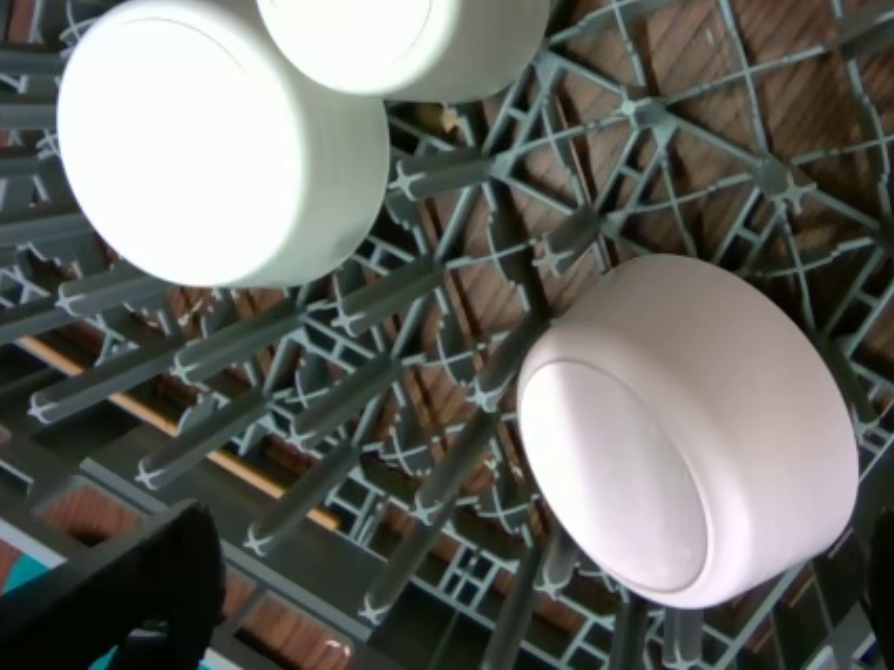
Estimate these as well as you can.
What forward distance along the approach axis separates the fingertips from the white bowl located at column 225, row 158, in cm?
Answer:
14.7
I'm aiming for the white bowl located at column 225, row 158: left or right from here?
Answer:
left
